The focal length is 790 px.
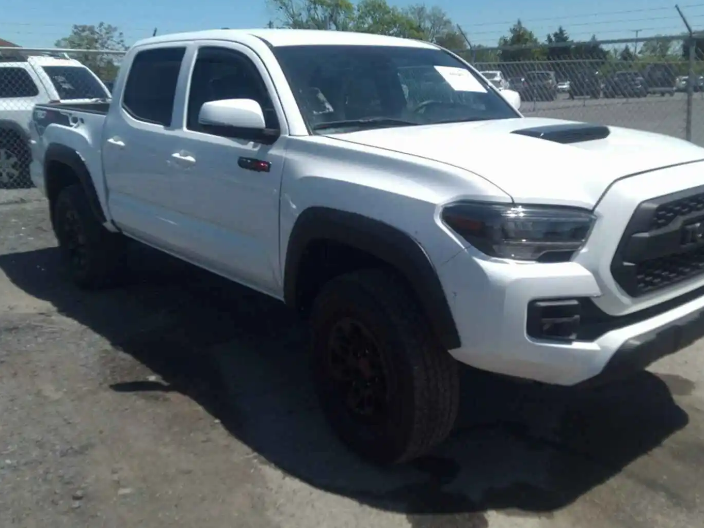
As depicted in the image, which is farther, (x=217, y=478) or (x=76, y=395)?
(x=76, y=395)

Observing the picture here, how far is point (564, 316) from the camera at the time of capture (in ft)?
9.83

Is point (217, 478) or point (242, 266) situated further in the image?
point (242, 266)

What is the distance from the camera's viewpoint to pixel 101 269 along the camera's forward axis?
20.9 ft

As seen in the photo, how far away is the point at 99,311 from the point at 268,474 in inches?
115

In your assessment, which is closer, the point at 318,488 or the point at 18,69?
the point at 318,488

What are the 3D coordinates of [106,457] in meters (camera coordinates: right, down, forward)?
(-1.19, 0.93, 3.92)

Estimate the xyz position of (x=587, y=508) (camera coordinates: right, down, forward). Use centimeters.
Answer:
(100, 104, 336)

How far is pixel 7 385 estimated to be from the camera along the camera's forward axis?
481 centimetres

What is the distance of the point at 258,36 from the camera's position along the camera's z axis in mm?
4563

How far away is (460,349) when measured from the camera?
3.15m

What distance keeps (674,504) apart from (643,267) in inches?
41.2

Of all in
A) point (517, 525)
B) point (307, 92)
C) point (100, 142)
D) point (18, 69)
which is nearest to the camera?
point (517, 525)

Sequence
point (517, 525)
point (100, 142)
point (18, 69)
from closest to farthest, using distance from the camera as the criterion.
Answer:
point (517, 525) → point (100, 142) → point (18, 69)

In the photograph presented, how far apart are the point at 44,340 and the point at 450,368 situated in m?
3.33

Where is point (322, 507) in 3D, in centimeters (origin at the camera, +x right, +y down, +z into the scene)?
(-12, 104, 344)

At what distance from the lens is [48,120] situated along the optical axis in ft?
21.9

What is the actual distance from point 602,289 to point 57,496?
2.52 m

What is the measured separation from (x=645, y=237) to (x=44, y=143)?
523 centimetres

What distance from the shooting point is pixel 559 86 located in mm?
9050

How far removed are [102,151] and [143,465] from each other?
2757 mm

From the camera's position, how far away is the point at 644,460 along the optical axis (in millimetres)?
3712

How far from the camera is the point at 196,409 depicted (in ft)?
14.5
